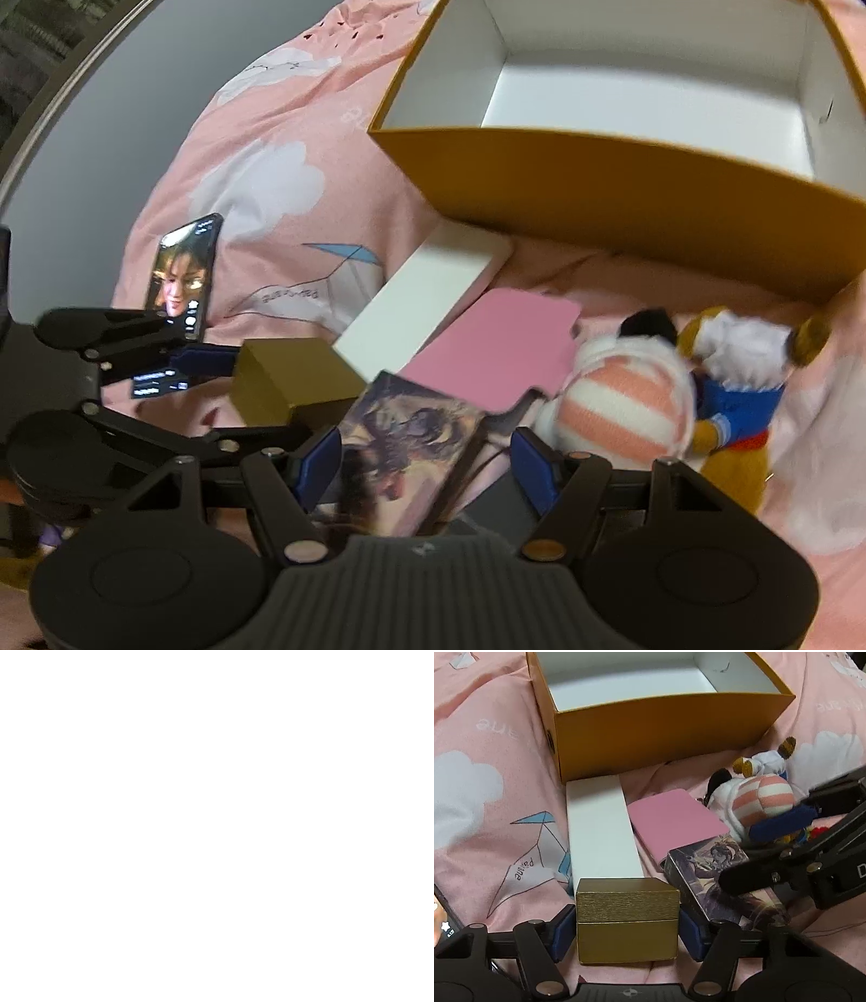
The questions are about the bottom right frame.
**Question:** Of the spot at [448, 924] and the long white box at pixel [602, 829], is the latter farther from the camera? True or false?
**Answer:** true

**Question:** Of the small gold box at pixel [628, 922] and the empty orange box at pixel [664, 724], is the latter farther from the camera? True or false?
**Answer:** true

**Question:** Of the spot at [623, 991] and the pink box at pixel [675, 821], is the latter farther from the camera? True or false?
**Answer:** true

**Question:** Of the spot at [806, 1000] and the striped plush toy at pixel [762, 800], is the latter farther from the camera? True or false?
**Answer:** true

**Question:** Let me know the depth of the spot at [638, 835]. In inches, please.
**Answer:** approx. 10.1 inches

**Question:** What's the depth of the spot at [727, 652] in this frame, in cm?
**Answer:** approx. 34.8 centimeters

